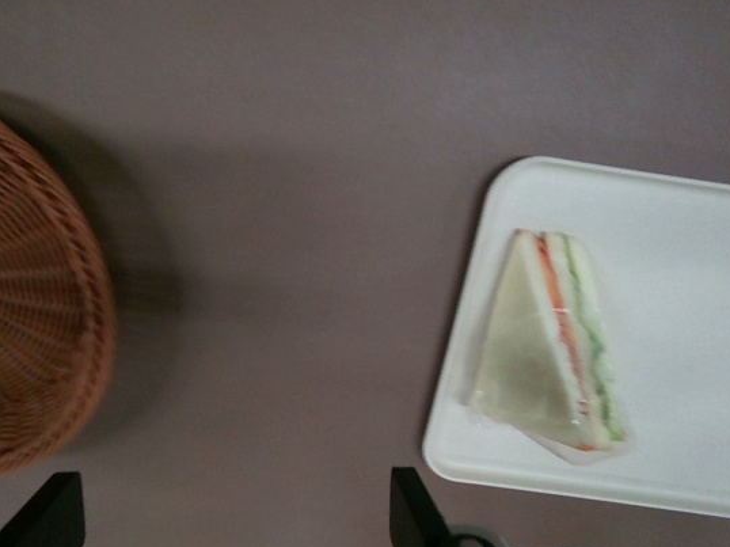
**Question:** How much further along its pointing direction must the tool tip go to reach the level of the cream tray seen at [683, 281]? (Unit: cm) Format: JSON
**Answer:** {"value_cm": 22.6}

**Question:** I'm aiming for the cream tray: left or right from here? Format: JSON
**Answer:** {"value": "right"}

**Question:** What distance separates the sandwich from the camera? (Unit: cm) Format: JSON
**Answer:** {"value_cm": 37.8}

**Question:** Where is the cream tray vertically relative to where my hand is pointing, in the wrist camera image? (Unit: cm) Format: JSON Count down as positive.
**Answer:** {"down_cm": -2.9}

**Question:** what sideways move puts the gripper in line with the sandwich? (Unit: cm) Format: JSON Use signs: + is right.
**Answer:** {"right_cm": 18.7}

